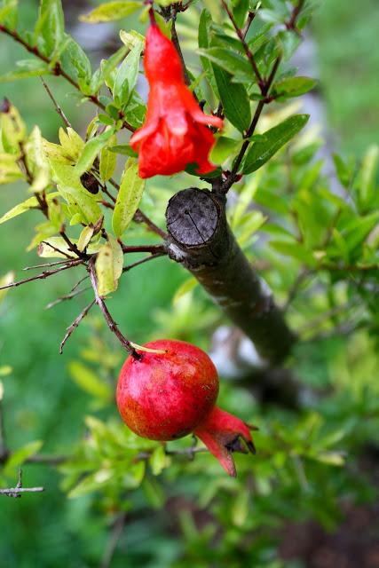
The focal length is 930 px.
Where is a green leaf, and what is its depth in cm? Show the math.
Position in the image: (206, 44)
Opposite edges: (203, 10), (216, 93)
Size in the image = sqrt((216 - 203)**2 + (93 - 10)**2) = 84 px
Real size ~ 3.9 cm
Distance from the camera = focal length * real size / size in the image = 930 * 3.9 / 84 = 43.2 cm
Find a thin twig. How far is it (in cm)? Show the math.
Position in the image: (108, 315)
Opposite edges: (89, 263), (134, 358)
Size in the image = sqrt((134 - 89)**2 + (358 - 263)**2) = 105 px
Real size ~ 4.8 cm
Distance from the camera = focal length * real size / size in the image = 930 * 4.8 / 105 = 42.5 cm
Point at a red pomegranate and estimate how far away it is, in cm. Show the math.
Position in the image: (178, 399)
Opposite edges: (127, 358), (253, 453)
Size in the image = sqrt((253 - 127)**2 + (453 - 358)**2) = 158 px
Real size ~ 7.4 cm
Distance from the camera = focal length * real size / size in the image = 930 * 7.4 / 158 = 43.6 cm
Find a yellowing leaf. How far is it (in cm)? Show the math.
Position in the image: (128, 197)
Opposite edges: (118, 236), (136, 161)
Size in the image = sqrt((136 - 118)**2 + (236 - 161)**2) = 77 px
Real size ~ 3.7 cm
Distance from the camera = focal length * real size / size in the image = 930 * 3.7 / 77 = 44.7 cm
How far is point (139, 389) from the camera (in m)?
0.434
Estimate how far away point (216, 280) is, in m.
0.479
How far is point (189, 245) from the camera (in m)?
0.441
